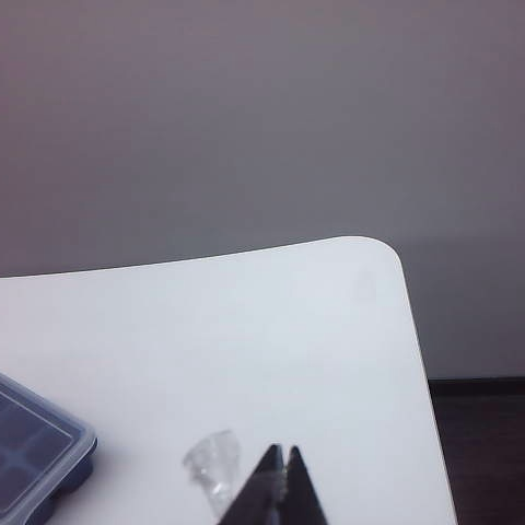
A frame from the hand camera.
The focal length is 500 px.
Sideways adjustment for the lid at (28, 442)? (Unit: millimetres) 172mm to the left
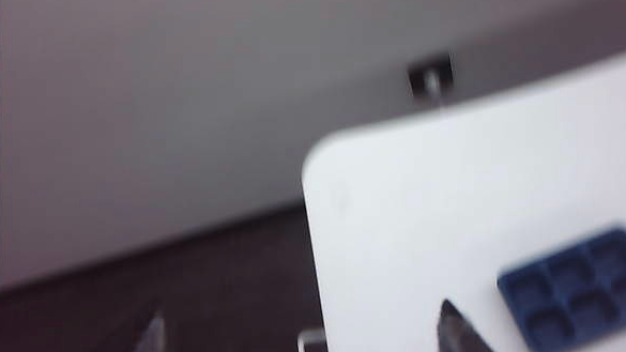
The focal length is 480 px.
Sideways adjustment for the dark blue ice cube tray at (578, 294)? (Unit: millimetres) 183mm to the right
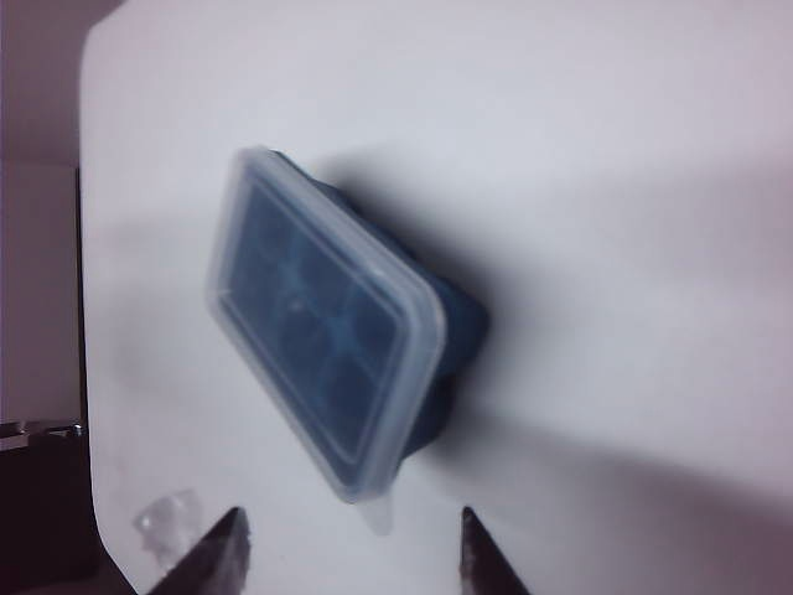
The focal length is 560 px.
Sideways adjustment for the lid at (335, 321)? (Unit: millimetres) 14mm to the left
